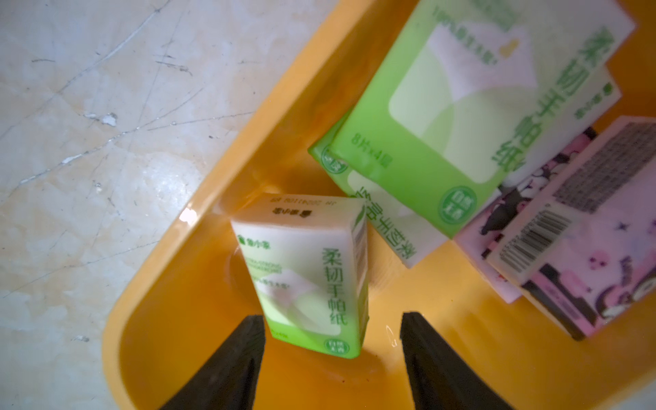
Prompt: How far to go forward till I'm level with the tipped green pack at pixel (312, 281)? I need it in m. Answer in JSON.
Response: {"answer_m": 0.007}

